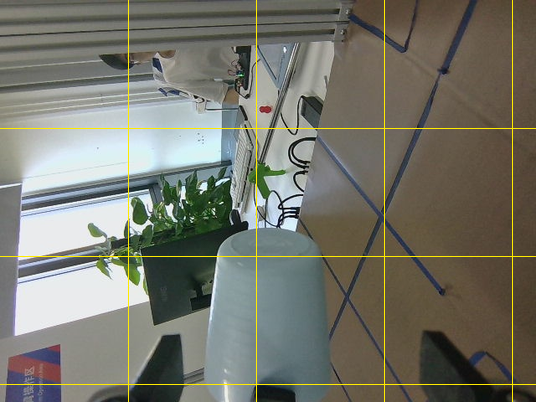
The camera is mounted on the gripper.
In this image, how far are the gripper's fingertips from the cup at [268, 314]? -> 5.1 centimetres.
